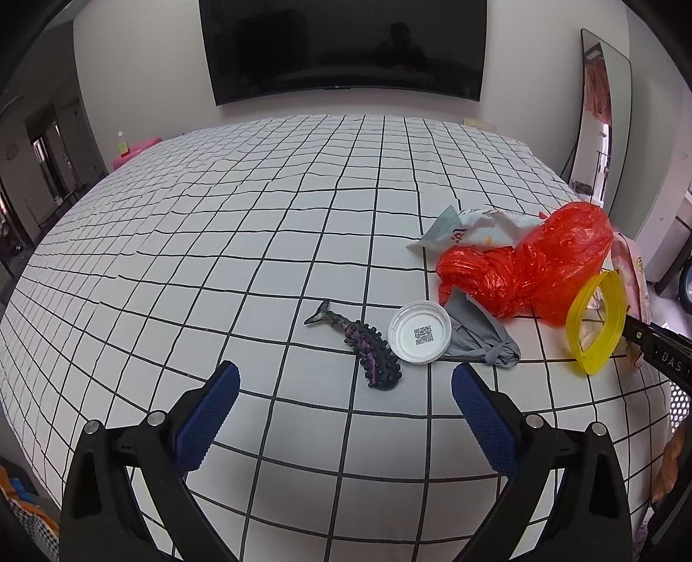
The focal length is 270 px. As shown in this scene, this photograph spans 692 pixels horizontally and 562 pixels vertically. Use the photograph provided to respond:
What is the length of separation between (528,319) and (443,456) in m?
0.126

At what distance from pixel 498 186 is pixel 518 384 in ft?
0.921

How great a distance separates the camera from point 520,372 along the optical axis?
0.147m

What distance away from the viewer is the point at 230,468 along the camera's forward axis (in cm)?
11.7

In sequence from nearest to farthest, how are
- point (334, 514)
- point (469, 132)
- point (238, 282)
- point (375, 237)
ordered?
1. point (334, 514)
2. point (238, 282)
3. point (375, 237)
4. point (469, 132)

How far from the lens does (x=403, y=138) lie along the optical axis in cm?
41.5

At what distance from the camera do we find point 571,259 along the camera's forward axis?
5.25 inches

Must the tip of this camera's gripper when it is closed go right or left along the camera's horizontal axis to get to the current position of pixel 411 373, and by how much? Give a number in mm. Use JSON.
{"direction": "right", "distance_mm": 40}

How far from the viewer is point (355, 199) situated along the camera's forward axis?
278 mm

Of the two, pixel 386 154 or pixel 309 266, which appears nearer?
pixel 309 266

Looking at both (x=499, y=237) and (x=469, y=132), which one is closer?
(x=499, y=237)

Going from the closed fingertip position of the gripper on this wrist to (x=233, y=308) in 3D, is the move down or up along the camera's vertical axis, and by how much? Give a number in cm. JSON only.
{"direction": "up", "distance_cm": 2.1}

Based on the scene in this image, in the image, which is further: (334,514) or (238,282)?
(238,282)

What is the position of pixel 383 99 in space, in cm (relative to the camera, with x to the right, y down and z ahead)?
(19.0, -96.0, 108.0)

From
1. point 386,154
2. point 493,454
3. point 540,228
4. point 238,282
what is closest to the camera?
point 493,454

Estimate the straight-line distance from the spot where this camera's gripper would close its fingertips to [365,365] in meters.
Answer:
0.025

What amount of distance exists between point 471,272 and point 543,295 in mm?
59

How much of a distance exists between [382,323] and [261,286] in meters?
0.100

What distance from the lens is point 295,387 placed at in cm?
15.2

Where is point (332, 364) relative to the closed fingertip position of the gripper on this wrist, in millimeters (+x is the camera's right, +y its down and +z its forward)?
(-8, 12, 31)

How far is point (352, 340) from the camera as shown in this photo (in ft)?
0.526

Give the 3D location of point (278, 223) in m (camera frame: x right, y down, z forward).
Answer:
(-0.068, -0.067, 0.258)

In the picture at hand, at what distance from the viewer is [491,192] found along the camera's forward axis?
0.961 feet

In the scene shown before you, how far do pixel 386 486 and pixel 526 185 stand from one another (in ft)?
1.380

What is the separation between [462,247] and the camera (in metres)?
0.172

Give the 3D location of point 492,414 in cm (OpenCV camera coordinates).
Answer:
(4.8, 4.1, 7.1)

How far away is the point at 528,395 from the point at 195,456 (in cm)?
18.5
